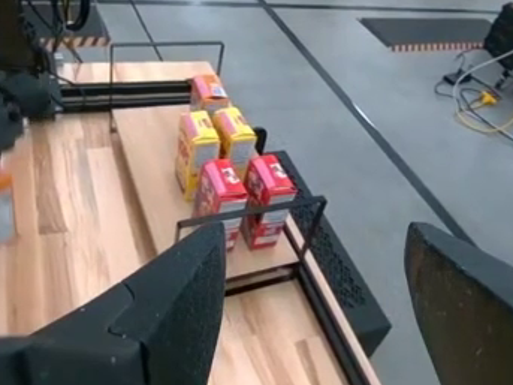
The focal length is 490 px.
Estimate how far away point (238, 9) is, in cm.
353.4
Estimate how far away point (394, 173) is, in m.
2.437
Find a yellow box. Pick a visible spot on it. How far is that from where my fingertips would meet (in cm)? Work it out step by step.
Where the fingertips would meet: at (319, 244), depth ≈ 10.9 cm
Yellow box: at (198, 146), depth ≈ 69.9 cm
Forward = object depth - fingertip depth = 69.9 - 10.9 = 59.0 cm
Right of the fingertips ≈ -11.7 cm
Down from the fingertips ≈ -4.1 cm
Straight-line distance = sqrt(forward^2 + right^2 + down^2) = sqrt(59.0^2 + (-11.7)^2 + (-4.1)^2) = 60.3 cm
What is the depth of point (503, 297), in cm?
7.0
